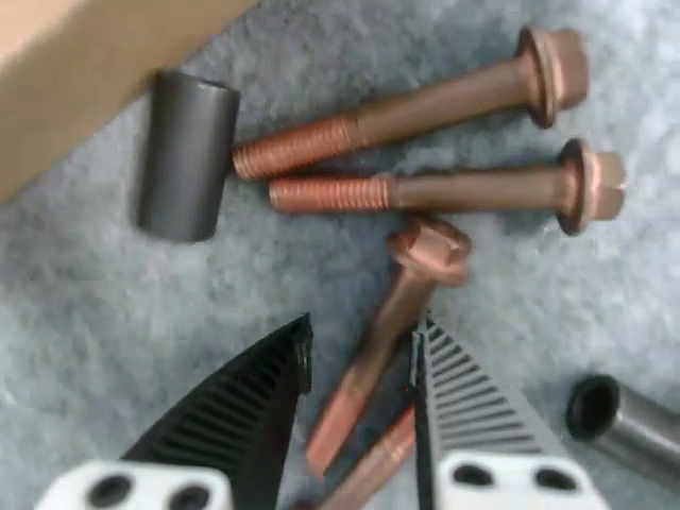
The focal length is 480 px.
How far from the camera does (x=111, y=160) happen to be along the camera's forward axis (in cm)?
11.8

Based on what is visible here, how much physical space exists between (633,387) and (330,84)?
0.105m

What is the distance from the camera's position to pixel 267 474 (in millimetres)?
93

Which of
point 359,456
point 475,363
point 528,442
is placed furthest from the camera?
point 359,456

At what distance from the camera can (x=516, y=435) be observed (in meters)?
0.082

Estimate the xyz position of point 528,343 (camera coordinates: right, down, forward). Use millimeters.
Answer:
(47, 23, 120)

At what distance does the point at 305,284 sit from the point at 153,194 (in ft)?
0.136

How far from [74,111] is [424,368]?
0.287 feet

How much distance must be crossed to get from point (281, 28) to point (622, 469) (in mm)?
140

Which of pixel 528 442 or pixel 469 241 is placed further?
pixel 469 241

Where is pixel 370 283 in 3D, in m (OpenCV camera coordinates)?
(0.008, 0.008, 0.120)

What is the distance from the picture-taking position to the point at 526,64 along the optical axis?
92 mm

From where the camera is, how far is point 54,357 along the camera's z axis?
5.34 inches

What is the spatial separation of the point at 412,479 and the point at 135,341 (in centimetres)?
8.6

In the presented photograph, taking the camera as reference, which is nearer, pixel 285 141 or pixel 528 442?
pixel 528 442

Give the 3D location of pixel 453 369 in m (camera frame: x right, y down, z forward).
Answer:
(0.023, 0.024, 0.098)

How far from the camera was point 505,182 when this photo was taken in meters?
0.100

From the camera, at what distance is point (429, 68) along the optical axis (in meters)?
0.105

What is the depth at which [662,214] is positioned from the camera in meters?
0.108

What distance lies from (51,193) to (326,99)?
0.074 metres

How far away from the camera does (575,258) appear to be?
0.113 metres

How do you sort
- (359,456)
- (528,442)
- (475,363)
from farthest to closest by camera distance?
(359,456)
(475,363)
(528,442)

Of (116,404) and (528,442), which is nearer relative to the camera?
(528,442)
